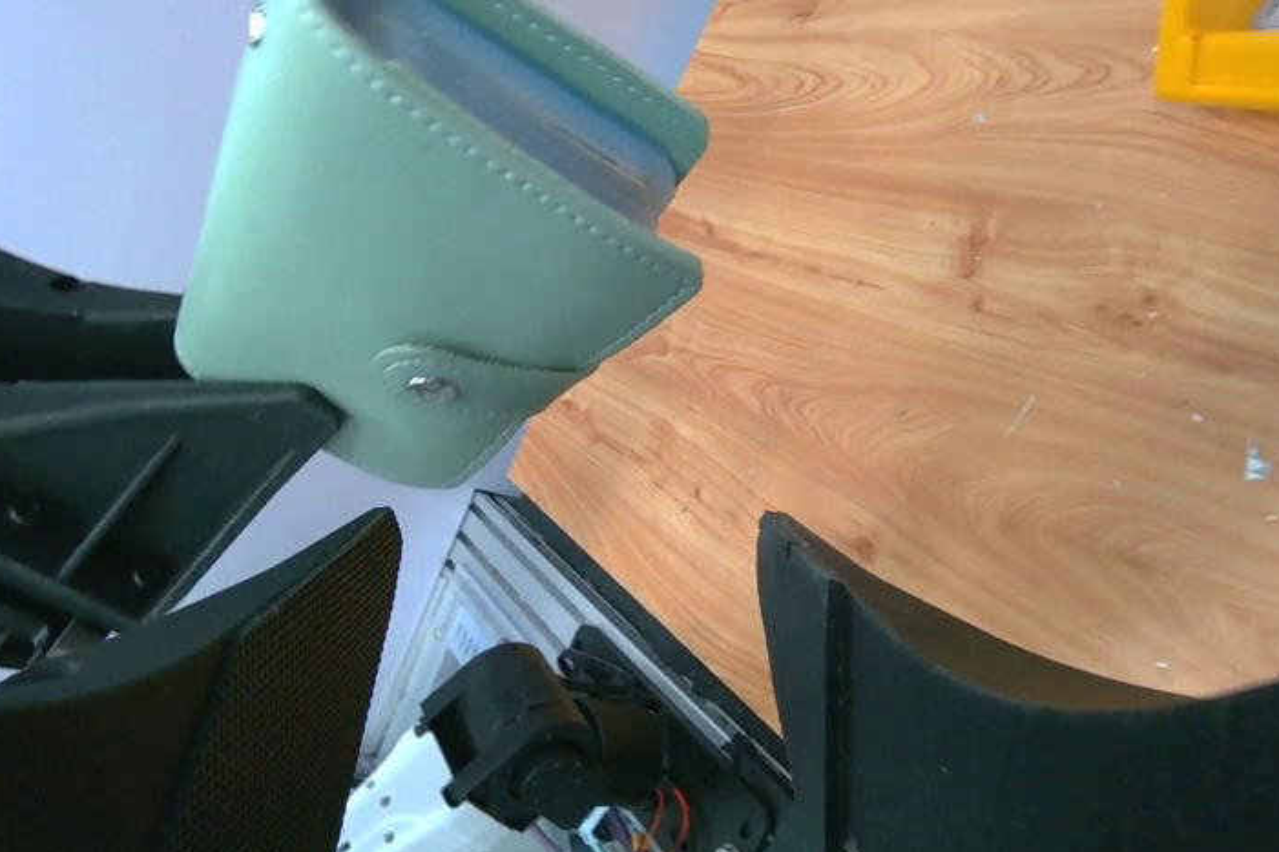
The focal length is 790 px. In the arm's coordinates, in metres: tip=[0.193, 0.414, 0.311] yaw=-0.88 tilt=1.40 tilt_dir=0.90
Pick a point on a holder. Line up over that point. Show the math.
Holder: at (426, 256)
Where the gripper would land: (1123, 676)
Gap right in the picture ≈ 0.011 m (measured in the arm's xy plane; from this camera angle, the point appears left of the landing spot)
Gap up in the picture ≈ 0.037 m
Picture right, in the arm's axes = (cos(yaw), sin(yaw)) = (cos(-0.88), sin(-0.88)) = (0.637, -0.771)
Picture up, in the arm's axes = (-sin(yaw), cos(yaw)) = (0.771, 0.637)
Move = gap right · picture right + gap up · picture up = 0.011 · (0.637, -0.771) + 0.037 · (0.771, 0.637) = (0.036, 0.015) m
New position = tip + move = (0.193, 0.414) + (0.036, 0.015) = (0.229, 0.429) m
Distance to move = √(0.036² + 0.015²) = 0.039 m
Lined up to begin with (within 0.02 m)? 0.039 ≥ 0.02, so no
